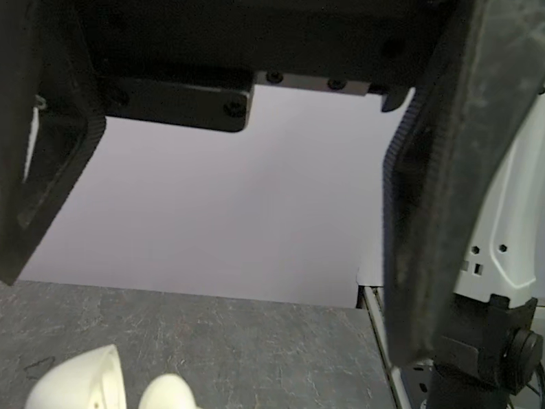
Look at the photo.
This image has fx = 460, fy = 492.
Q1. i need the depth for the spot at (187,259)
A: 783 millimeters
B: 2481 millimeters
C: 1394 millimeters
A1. A

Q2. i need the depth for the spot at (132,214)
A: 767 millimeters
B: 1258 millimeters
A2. A

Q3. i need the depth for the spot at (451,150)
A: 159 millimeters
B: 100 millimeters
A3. B

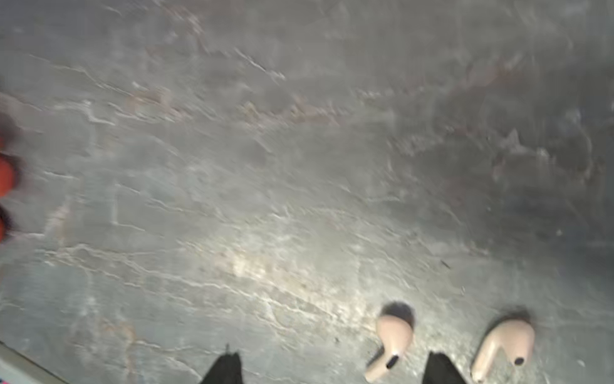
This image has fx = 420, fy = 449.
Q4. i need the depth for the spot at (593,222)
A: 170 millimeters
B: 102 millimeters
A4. A

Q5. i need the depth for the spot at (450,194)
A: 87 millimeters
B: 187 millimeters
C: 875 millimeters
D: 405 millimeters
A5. B

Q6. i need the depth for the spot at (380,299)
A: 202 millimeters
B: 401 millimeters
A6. A

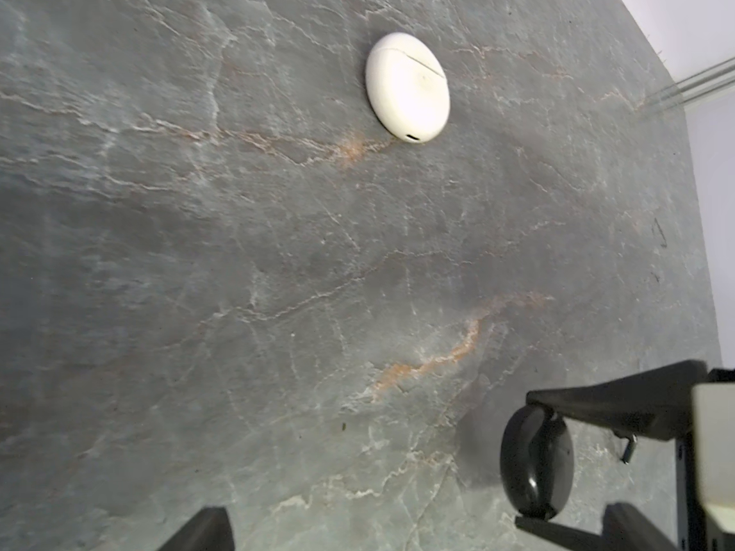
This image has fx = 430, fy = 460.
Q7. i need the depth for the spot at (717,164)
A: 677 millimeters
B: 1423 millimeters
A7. A

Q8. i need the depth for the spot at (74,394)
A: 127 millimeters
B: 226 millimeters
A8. A

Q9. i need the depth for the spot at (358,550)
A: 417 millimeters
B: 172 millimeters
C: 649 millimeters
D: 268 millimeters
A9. B

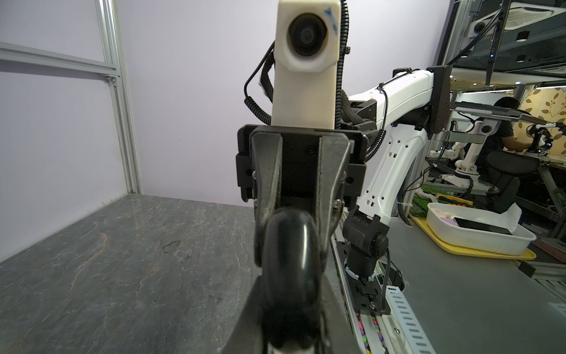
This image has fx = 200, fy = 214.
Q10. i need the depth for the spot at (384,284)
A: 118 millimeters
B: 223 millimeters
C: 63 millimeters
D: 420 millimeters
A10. D

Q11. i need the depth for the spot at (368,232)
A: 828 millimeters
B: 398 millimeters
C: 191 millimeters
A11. B

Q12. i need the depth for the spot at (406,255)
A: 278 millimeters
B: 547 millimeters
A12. B

